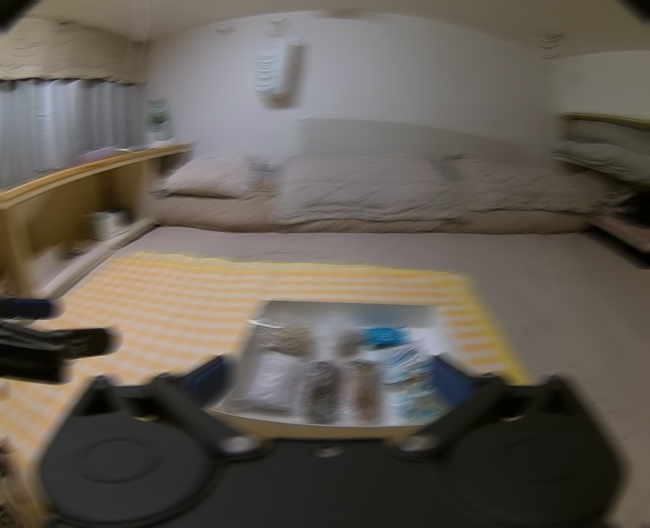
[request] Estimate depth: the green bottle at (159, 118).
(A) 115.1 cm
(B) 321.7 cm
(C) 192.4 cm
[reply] A
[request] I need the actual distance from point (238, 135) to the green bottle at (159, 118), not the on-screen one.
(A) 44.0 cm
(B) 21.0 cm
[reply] A
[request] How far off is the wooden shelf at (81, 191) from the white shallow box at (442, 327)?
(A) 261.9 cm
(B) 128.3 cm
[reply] B
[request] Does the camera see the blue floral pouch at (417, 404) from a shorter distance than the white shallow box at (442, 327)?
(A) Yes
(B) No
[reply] A
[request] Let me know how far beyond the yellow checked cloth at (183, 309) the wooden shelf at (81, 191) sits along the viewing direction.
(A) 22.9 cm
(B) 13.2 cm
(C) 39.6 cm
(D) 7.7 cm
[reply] A
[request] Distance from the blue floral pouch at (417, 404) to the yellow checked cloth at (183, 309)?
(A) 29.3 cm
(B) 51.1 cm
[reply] B
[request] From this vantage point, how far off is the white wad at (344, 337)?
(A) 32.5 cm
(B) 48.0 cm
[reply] B
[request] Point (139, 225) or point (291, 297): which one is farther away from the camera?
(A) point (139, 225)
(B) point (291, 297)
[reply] A
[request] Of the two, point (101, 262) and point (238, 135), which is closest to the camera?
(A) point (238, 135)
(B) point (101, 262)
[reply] B
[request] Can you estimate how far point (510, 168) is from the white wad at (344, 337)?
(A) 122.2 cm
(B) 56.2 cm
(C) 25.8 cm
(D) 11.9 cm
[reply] A
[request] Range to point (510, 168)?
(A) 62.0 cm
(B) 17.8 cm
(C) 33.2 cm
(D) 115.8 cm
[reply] D
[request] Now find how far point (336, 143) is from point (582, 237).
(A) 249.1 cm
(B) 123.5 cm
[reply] B
